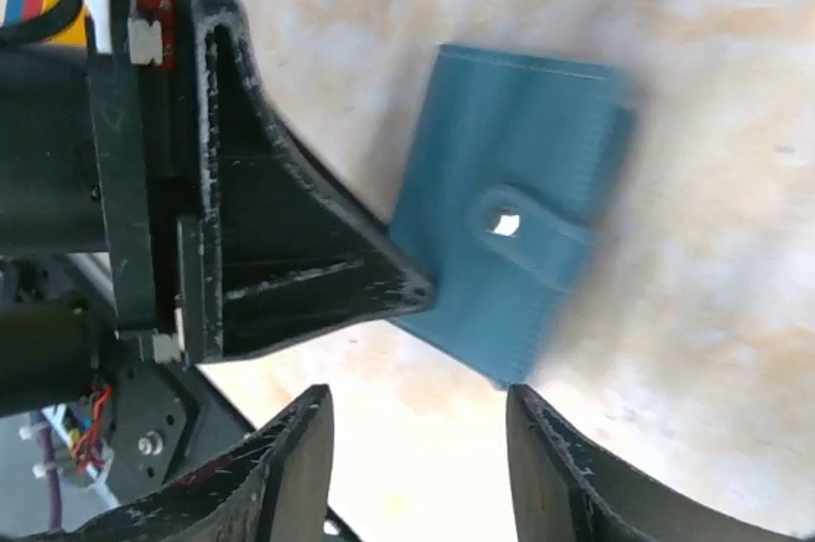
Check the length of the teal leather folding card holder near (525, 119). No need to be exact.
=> 0.10 m
